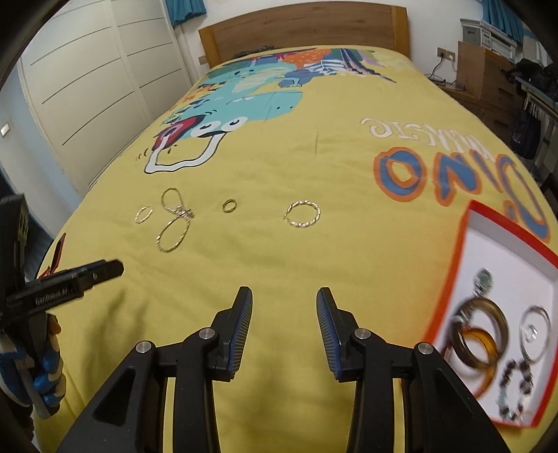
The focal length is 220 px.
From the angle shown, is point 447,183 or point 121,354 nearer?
point 121,354

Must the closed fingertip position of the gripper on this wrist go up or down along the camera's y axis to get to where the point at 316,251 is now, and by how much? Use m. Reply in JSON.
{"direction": "up", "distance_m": 0.023}

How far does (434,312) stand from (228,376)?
0.588 feet

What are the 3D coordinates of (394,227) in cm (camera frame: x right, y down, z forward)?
(11.7, -1.1, 20.9)

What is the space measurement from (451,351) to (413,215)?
15.3 cm

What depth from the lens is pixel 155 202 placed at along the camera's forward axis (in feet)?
1.060

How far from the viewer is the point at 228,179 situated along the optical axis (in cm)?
30.7

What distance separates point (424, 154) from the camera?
26.5cm

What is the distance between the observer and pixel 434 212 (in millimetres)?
210

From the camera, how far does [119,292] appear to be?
23.0 cm

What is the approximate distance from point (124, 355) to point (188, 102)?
100.0cm

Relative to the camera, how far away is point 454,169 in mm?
233

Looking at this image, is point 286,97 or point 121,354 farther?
point 286,97

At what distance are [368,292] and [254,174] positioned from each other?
0.725 ft

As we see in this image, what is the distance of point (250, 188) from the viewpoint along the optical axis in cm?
28.4

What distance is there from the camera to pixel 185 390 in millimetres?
47

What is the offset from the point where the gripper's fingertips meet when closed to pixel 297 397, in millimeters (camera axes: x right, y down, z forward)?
(9, 89, 6)

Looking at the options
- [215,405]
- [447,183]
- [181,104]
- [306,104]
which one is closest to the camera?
[215,405]

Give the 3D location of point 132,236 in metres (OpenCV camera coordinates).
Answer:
(-0.248, -0.003, 0.288)

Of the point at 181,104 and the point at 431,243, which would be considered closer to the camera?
the point at 431,243

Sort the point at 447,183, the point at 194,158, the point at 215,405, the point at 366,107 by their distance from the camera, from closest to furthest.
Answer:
the point at 215,405, the point at 447,183, the point at 194,158, the point at 366,107

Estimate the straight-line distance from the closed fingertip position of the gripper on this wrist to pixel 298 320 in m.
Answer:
0.058

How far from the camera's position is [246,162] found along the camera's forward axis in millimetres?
323

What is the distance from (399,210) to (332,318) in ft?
0.607

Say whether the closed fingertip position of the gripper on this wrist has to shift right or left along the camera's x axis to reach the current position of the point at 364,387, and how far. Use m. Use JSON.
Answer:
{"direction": "right", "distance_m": 0.023}

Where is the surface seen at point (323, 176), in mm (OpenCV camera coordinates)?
(51, -81, 271)

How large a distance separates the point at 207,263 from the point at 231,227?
0.171 feet
